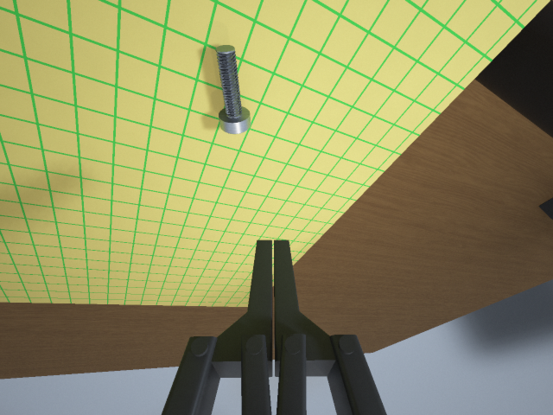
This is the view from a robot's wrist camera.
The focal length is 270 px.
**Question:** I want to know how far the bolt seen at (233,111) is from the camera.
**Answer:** 18.8 cm.

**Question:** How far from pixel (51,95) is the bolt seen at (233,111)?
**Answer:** 11.9 cm.

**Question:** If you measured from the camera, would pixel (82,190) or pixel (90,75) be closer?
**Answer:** Pixel (90,75).

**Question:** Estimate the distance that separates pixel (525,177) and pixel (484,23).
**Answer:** 190.1 cm.

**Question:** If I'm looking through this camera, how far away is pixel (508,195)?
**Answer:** 168.4 cm.

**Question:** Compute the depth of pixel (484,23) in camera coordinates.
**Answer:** 18.3 cm.

